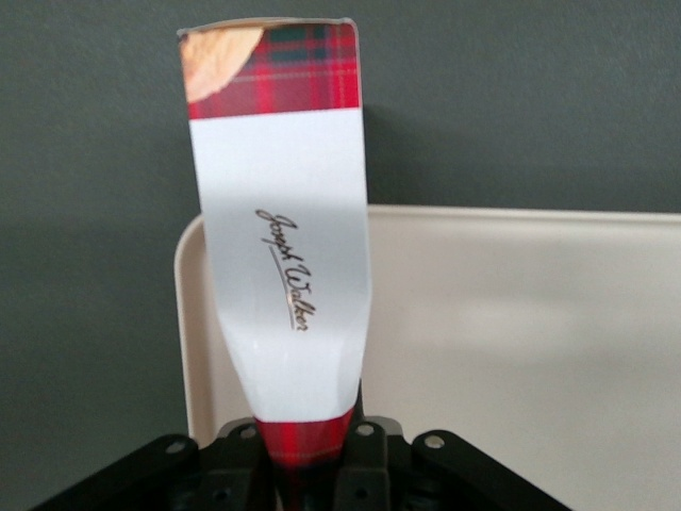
- quick q: the surface at (276, 452) farther from cam than the tray seen at (512, 342)?
- no
- Between the surface at (304, 155) and the surface at (266, 19), what's closest to the camera?
- the surface at (304, 155)
- Tell me the distance from the viewpoint to the red cookie box seen at (281, 266). A rough figure will do. Write numbers in words.
- one hundred two millimetres
